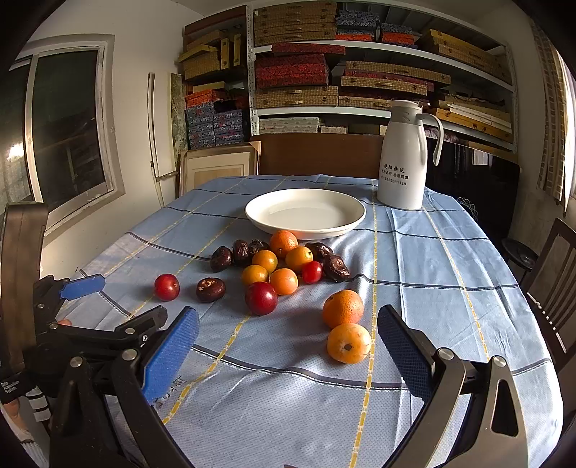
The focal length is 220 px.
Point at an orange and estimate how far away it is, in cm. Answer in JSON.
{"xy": [345, 306], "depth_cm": 22.1}
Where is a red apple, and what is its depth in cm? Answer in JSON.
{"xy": [261, 298], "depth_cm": 24.9}
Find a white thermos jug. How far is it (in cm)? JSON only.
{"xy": [405, 152], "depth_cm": 47.3}
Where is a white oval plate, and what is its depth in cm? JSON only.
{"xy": [313, 213], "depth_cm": 50.3}
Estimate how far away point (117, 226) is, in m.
1.091
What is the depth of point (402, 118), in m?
0.444
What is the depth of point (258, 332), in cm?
23.6
